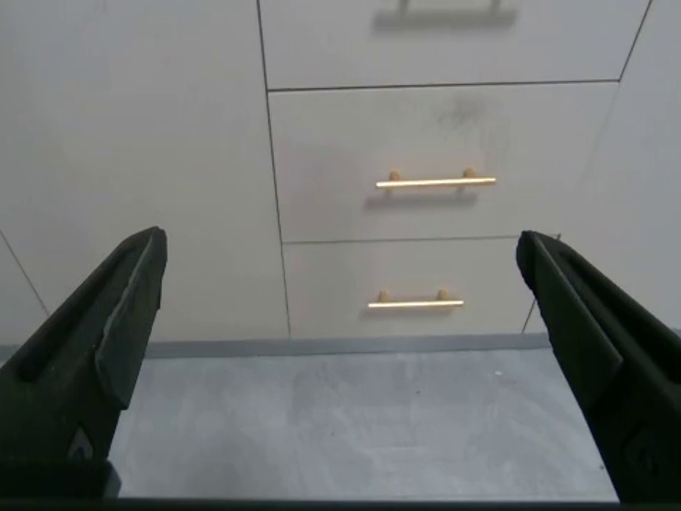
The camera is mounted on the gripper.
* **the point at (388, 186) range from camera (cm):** 62.7
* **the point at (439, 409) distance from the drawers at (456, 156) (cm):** 40.5
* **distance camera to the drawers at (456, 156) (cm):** 61.7
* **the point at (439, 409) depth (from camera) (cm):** 76.0
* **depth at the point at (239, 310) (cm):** 79.2
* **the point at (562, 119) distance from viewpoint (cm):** 59.4
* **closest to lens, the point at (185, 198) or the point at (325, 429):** point at (185, 198)
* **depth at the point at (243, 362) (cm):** 80.8
